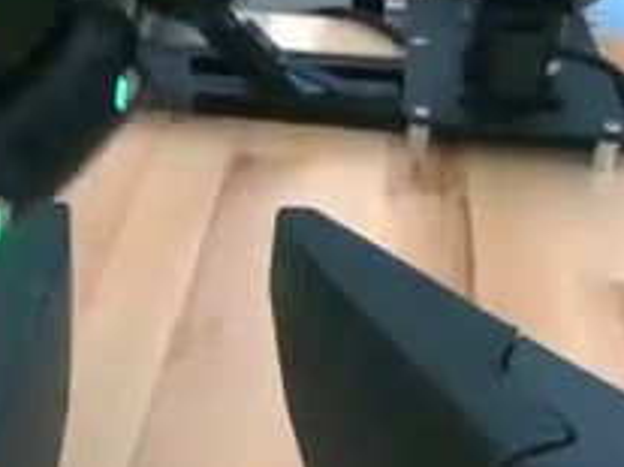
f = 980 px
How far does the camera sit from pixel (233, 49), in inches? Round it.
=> 25 inches
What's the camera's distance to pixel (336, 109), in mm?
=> 640 millimeters
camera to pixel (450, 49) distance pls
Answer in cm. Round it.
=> 68 centimeters
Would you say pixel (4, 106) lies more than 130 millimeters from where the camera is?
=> yes
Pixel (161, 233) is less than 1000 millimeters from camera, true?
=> yes
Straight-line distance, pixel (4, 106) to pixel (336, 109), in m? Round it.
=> 0.37 meters
